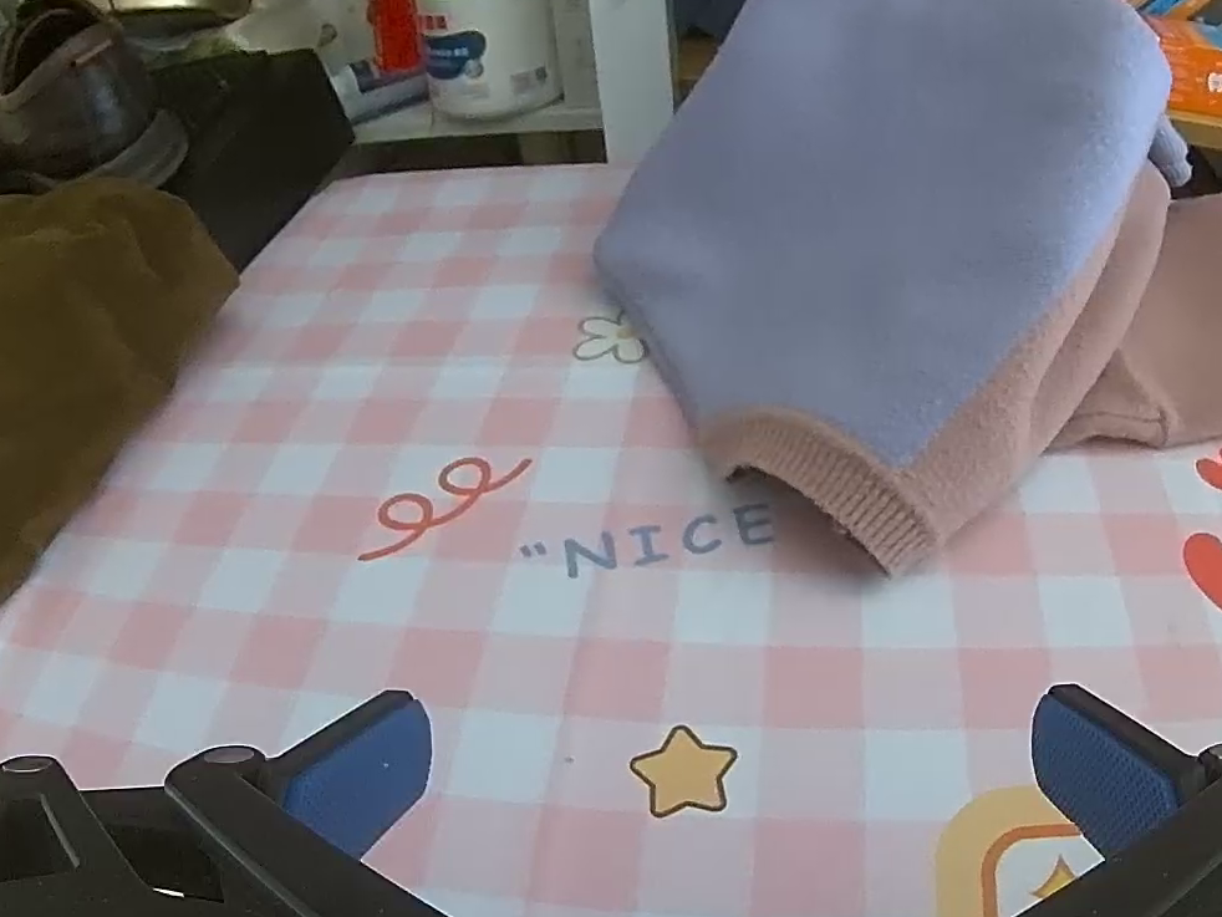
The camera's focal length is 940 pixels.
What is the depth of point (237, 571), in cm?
26.9
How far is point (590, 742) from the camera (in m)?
0.227
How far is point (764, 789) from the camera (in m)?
0.216
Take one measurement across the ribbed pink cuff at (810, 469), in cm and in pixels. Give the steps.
Actual span ≈ 7.3 cm
Endpoints: (724, 419), (939, 545)
Apparent span = √((939 - 724)² + (545 - 419)²) = 249 px
